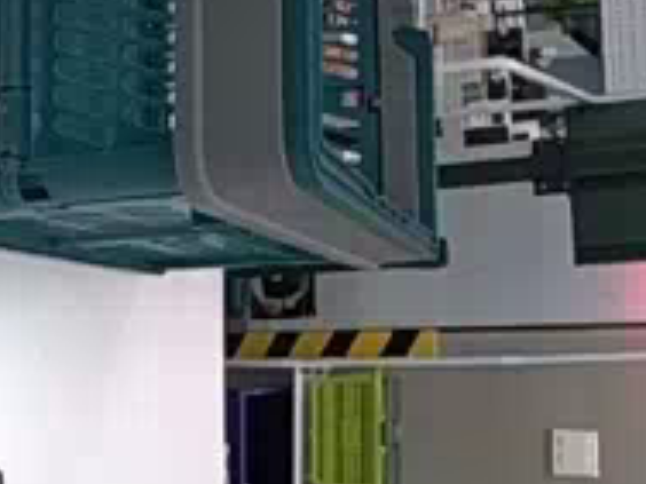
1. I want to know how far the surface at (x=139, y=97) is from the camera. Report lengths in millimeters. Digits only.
327
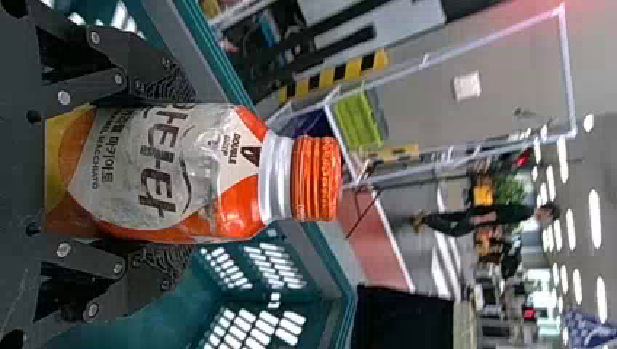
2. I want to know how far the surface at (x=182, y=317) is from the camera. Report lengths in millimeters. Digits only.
464
